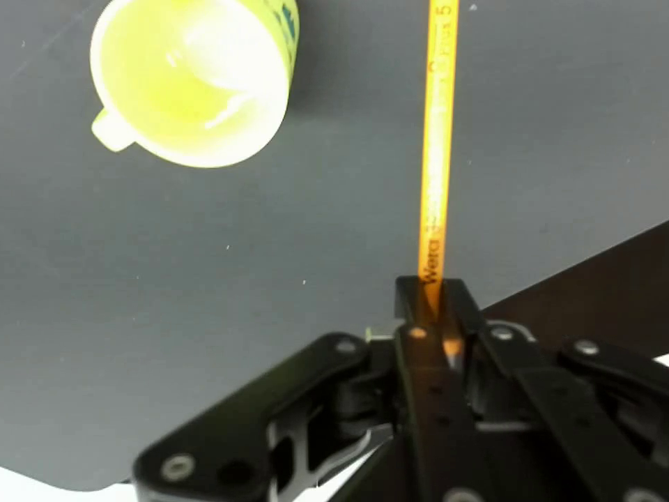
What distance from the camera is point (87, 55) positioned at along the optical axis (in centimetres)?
32.1

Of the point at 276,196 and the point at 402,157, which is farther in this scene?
the point at 276,196

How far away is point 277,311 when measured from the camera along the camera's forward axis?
0.473 m

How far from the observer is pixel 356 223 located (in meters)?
0.404

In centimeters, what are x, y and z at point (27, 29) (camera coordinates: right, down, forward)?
(-18.5, -13.3, 31.2)

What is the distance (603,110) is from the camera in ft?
1.107

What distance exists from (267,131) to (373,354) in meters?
0.154

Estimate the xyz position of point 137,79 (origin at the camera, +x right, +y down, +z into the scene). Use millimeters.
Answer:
(-95, -83, 249)

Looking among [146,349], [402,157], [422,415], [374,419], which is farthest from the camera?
[146,349]

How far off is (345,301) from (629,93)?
0.269 m

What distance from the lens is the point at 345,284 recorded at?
1.471ft

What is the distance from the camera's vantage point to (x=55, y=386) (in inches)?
21.83

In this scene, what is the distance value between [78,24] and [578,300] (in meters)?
0.984

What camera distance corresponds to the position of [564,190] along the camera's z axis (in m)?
0.380

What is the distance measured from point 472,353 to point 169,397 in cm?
50.3

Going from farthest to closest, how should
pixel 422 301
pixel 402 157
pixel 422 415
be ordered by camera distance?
1. pixel 402 157
2. pixel 422 301
3. pixel 422 415

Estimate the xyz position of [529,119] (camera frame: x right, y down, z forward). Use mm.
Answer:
(132, -89, 343)

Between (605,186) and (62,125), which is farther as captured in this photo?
(605,186)

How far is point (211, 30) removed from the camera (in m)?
0.301

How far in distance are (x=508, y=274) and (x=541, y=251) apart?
34 mm

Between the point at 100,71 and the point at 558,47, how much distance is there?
25.8cm

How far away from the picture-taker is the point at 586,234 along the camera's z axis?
407mm

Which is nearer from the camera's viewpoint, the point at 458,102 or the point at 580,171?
the point at 458,102
